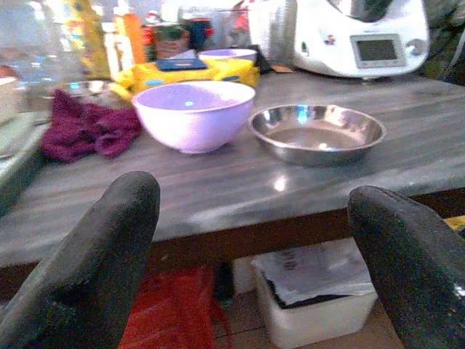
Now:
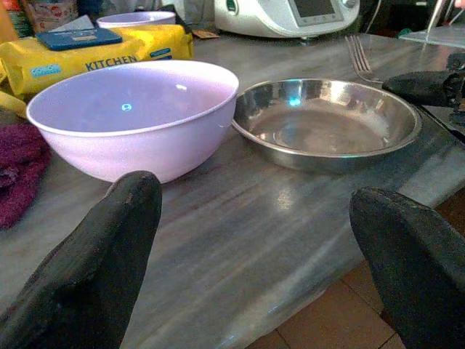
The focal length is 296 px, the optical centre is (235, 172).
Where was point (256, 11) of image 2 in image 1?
[322, 54]
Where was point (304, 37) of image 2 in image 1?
[365, 78]
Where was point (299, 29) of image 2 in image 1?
[358, 70]
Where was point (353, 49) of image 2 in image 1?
[405, 91]
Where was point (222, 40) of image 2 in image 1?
[294, 74]
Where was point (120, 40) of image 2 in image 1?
[206, 68]
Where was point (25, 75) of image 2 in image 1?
[141, 84]
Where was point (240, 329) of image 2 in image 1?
[201, 218]
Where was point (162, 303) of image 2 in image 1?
[169, 199]
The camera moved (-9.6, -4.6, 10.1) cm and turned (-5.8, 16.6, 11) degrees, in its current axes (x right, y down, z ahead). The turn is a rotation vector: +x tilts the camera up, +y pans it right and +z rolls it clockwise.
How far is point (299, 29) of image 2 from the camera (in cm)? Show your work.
Match in image 1: (358, 70)
Lens distortion: small
With the camera's turn undone = (358, 70) rotated by (5.8, -16.6, -11) degrees = (246, 30)
Shift in x = 246 - 299 = -53 px
Pixels from centre = 246 - 235 = 11 px
Depth = (focal length * move right - pixels from centre * move ahead) / shift = (296 * (-9.6) - 11 * 10.1) / (-53) = (-2841.6 - 111.1) / (-53) = -2952.7 / (-53) = 55.7 cm
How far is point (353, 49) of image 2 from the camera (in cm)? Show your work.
Match in image 1: (405, 91)
Lens distortion: small
With the camera's turn undone = (405, 91) rotated by (5.8, -16.6, -11) degrees = (290, 47)
Shift in x = 290 - 353 = -63 px
Pixels from centre = 290 - 235 = 55 px
Depth = (focal length * move right - pixels from centre * move ahead) / shift = (296 * (-9.6) - 55 * 10.1) / (-63) = (-2841.6 - 555.5) / (-63) = -3397.1 / (-63) = 53.9 cm
